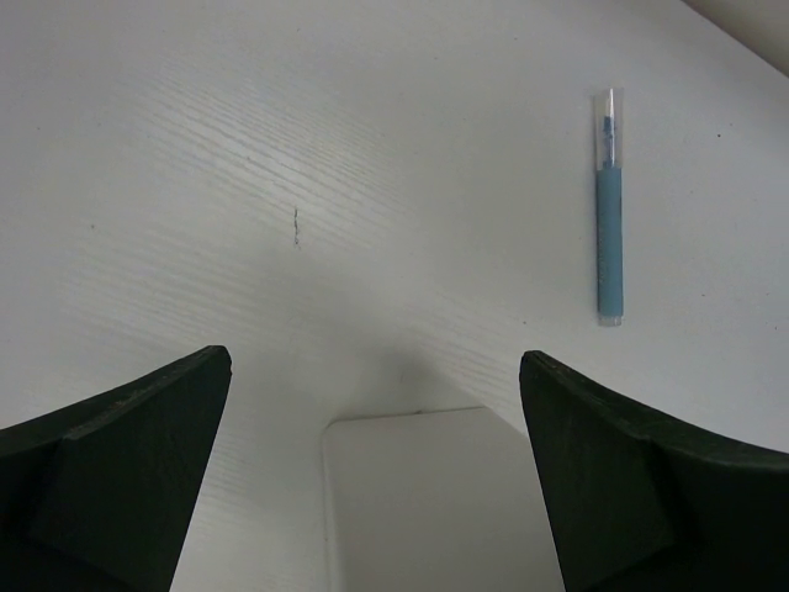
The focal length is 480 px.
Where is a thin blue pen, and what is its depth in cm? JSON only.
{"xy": [607, 101], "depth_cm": 23.4}
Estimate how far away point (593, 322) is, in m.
0.250
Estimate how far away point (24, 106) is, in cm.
18.8
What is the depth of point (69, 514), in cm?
7.7
